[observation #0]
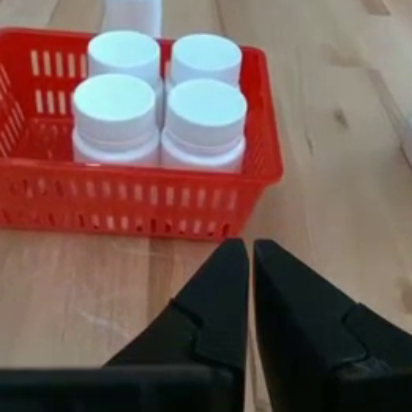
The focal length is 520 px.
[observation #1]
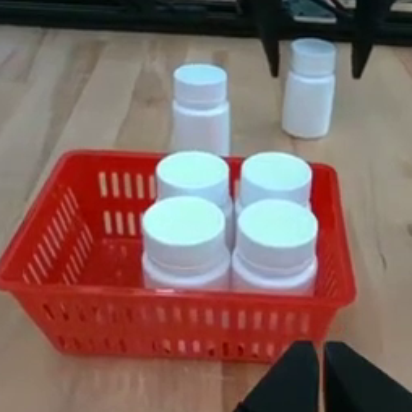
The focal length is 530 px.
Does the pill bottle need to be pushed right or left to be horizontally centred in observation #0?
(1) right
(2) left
(1) right
